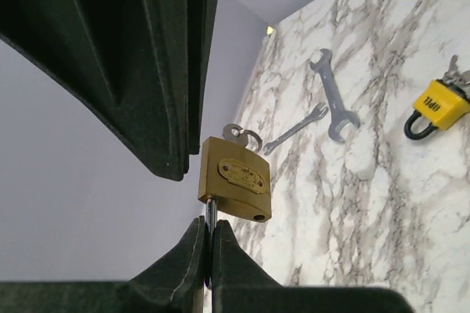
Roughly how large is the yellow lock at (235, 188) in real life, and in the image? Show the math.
Actual size ≈ 3.3 cm
Opposite edges: (233, 215), (239, 145)
Size in pixels = sqrt((239 - 233)^2 + (215 - 145)^2) = 70 px
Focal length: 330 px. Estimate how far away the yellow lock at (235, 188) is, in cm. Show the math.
Distance = focal length * actual size / size in pixels = 330 * 3.3 / 70 = 15.6 cm
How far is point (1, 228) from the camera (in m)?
0.553
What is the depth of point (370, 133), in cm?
43.7
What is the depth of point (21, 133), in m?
0.568
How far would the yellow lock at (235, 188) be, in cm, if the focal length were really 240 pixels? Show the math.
Distance = focal length * actual size / size in pixels = 240 * 3.3 / 70 = 11.3 cm
